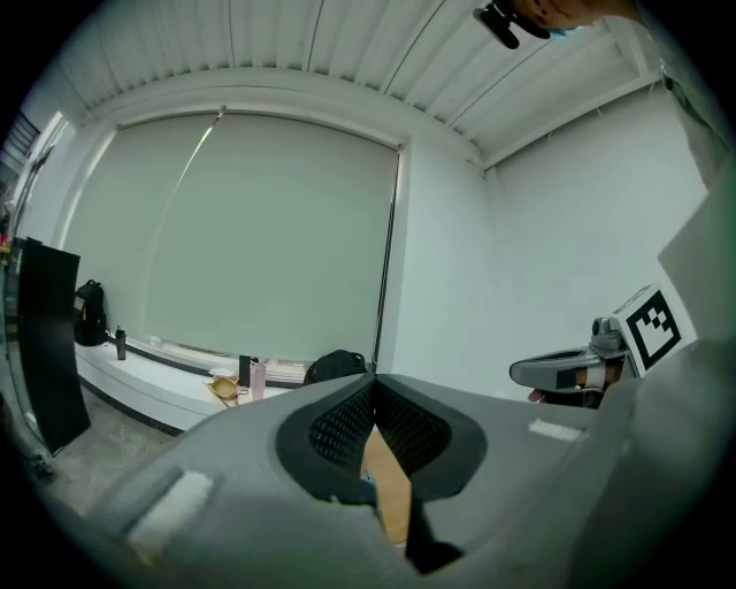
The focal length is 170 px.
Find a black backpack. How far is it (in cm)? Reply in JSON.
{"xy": [338, 365], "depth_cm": 91.6}
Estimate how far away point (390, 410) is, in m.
0.083
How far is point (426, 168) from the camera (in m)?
1.230
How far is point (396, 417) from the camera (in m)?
0.077
